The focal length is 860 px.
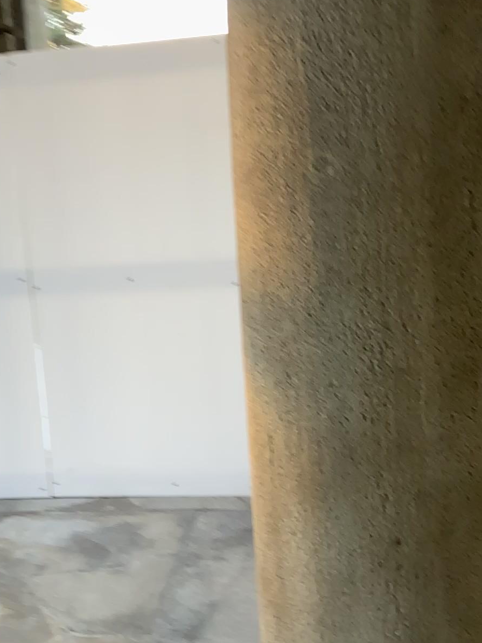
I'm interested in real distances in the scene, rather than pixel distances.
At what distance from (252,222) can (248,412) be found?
0.80ft

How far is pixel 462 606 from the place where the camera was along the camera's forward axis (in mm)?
992

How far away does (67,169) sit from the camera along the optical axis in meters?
3.86

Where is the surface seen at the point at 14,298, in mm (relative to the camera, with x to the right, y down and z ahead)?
(-1071, -105, 4014)

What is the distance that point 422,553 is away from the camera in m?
0.97

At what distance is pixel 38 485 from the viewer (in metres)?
4.17

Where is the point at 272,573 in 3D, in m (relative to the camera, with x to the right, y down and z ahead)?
(0.04, 0.32, 1.10)

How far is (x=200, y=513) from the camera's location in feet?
12.9

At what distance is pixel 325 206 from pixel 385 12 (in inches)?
8.1

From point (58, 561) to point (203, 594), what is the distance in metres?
0.66

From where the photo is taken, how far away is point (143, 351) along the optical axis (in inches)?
157

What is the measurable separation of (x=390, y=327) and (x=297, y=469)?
8.4 inches

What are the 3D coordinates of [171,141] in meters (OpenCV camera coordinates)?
(-0.31, -0.80, 3.79)

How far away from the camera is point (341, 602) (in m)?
1.01

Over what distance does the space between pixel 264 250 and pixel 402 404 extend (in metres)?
0.23

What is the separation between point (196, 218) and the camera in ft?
12.7

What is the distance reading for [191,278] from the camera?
390 cm

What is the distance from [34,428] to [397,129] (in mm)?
3517
